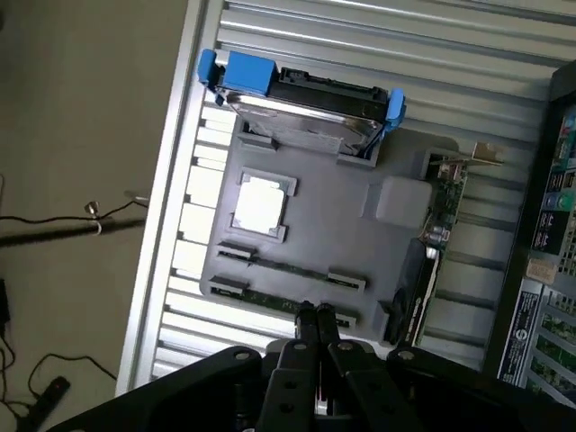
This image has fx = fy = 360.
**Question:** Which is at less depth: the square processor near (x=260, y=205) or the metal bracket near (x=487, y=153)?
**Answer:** metal bracket

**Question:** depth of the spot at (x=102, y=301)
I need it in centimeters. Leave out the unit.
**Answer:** 129.8

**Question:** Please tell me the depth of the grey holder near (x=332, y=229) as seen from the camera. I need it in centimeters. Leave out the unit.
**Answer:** 34.3

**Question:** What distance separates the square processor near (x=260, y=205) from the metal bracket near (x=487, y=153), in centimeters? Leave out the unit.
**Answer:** 19.3

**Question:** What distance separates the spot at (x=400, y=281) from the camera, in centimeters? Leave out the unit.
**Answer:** 31.3

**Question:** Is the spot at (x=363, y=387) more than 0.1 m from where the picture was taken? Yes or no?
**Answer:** no

